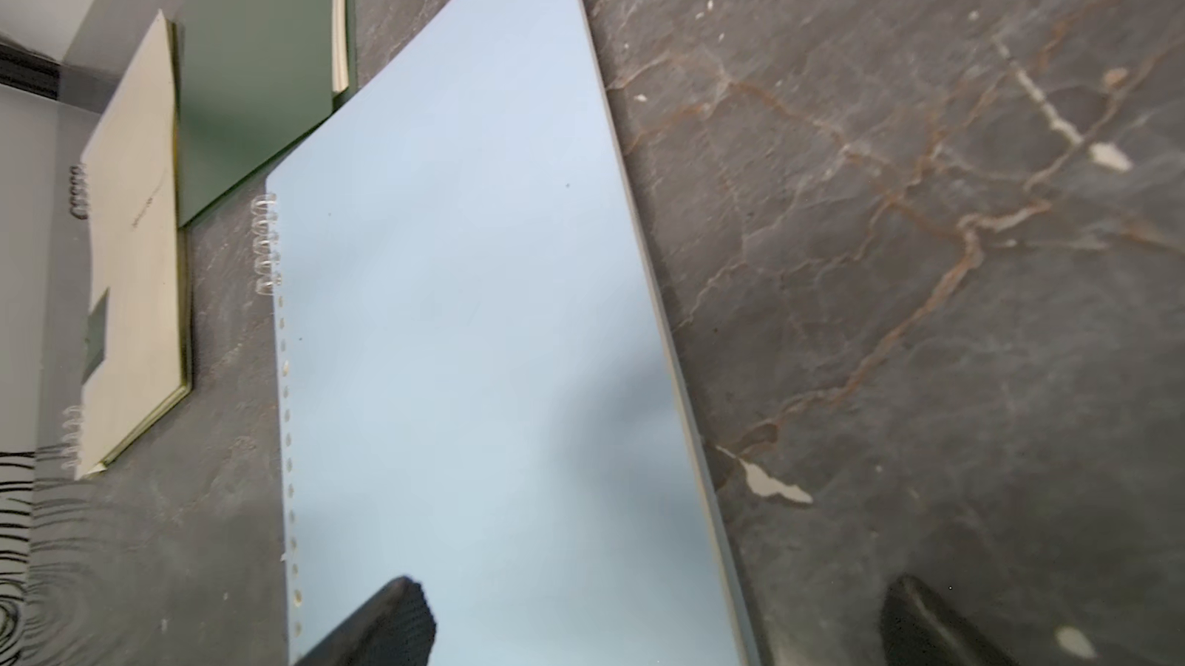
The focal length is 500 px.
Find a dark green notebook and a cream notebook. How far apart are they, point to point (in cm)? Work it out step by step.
Dark green notebook: at (259, 85), depth ≈ 26.8 cm
Cream notebook: at (136, 337), depth ≈ 32.1 cm
Difference across the image ≈ 17.8 cm
Depth difference = 32.1 − 26.8 = 5.3 cm
Distance = √(difference across the image² + depth difference²) = √(17.8² + 5.3²) = 18.6 cm
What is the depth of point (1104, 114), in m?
0.087
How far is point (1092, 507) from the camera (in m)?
0.084
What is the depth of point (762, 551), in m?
0.111
